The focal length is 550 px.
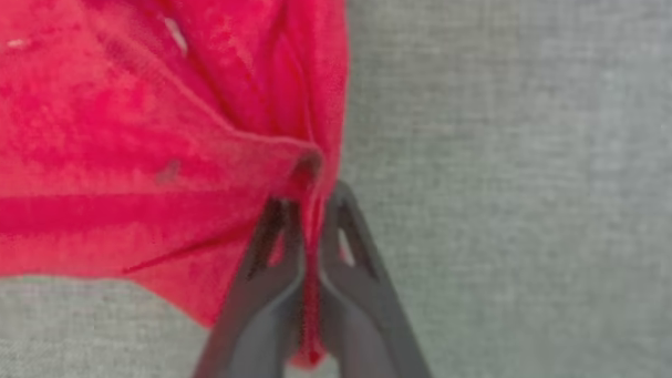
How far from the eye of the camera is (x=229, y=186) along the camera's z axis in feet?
0.39

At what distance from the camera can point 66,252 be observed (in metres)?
0.12

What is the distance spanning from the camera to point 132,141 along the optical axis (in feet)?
0.39

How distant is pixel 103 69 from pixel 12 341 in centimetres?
7.4

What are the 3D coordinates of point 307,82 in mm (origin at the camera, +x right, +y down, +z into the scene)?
(-6, -23, 117)

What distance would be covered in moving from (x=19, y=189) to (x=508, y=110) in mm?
113

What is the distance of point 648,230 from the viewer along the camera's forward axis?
0.13 m

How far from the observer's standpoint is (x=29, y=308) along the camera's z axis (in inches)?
5.15

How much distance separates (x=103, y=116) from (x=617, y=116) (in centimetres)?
11.5

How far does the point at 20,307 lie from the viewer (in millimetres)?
131

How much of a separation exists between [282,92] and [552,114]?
2.40 inches

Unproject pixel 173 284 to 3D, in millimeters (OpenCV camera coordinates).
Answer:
(-38, 22, 126)

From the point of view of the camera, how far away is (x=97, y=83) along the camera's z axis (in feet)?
0.38

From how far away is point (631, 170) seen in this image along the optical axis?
128 millimetres

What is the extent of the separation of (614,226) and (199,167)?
0.317ft

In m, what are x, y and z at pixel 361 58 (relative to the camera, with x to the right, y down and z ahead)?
(0.006, -0.029, 0.121)

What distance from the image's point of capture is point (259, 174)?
117 mm

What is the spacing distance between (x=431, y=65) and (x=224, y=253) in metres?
0.06
